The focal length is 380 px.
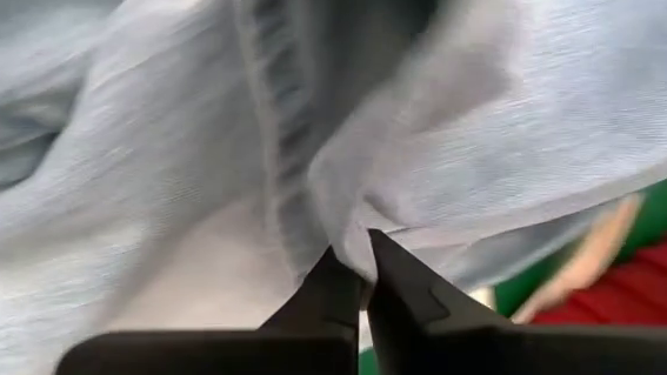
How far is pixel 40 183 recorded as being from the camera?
0.085m

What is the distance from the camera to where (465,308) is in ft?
0.208

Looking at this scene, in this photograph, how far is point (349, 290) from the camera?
6.9 centimetres

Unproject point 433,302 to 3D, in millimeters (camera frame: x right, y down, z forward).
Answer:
(17, 19, 65)

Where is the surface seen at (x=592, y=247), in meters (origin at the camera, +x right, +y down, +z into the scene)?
(0.187, 0.044, 0.283)

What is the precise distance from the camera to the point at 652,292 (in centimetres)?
28.3

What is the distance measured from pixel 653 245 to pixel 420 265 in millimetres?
335

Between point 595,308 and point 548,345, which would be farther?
point 595,308

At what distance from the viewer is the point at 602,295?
0.960ft

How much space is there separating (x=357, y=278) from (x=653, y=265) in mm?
331

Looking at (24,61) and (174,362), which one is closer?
(174,362)

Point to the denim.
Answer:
(351, 226)

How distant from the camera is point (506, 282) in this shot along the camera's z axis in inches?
10.24

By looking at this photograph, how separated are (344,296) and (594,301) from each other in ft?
0.997

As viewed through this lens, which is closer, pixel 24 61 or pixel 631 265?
pixel 24 61

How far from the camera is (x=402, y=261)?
82 mm

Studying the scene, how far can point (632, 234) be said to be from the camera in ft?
0.985
